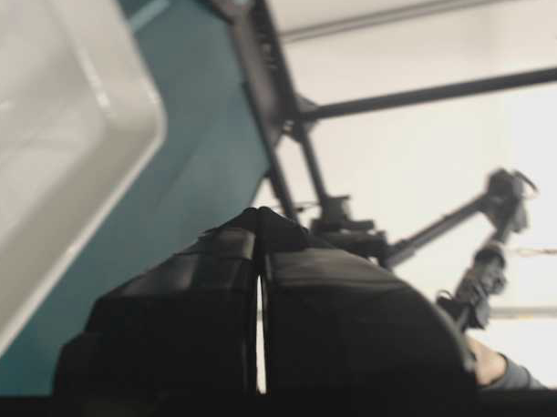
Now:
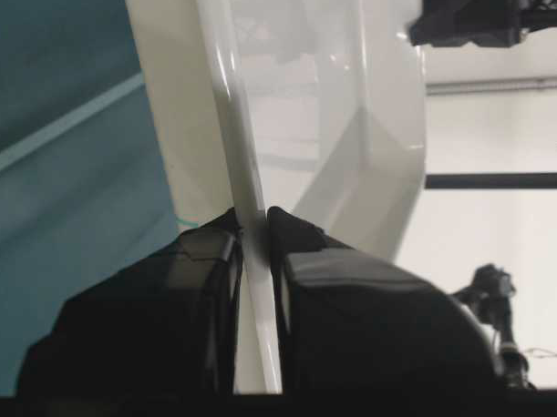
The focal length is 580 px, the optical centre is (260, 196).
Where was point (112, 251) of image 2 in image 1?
[162, 182]
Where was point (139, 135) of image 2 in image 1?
[170, 64]
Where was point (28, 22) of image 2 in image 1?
out of view
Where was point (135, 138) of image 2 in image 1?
[167, 67]
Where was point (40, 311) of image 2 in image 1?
[110, 242]
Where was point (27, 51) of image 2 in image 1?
out of view
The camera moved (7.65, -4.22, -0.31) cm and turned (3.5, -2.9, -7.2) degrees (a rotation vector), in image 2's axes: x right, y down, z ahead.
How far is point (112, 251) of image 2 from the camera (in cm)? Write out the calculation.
Same point in image 1: (162, 182)
Lens distortion: small
With the camera's turn undone = (162, 182) rotated by (-3.5, 2.9, 7.2) degrees = (192, 207)
Disparity in x = 192 - 112 = 80 px
Pixels from centre = 192 - 260 = -68 px
Depth = (focal length * move right - pixels from centre * move ahead) / disparity = (580 * 7.65 - (-68) * (-0.31)) / 80 = (4437 - 21.08) / 80 = 4415.92 / 80 = 55.2 cm
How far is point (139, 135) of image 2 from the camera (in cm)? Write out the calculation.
Same point in image 1: (170, 64)
Lens distortion: small
With the camera's turn undone = (170, 64) rotated by (-3.5, 2.9, 7.2) degrees = (215, 93)
Disparity in x = 215 - 139 = 76 px
Pixels from centre = 215 - 260 = -45 px
Depth = (focal length * move right - pixels from centre * move ahead) / disparity = (580 * 7.65 - (-45) * (-0.31)) / 76 = (4437 - 13.95) / 76 = 4423.05 / 76 = 58.2 cm
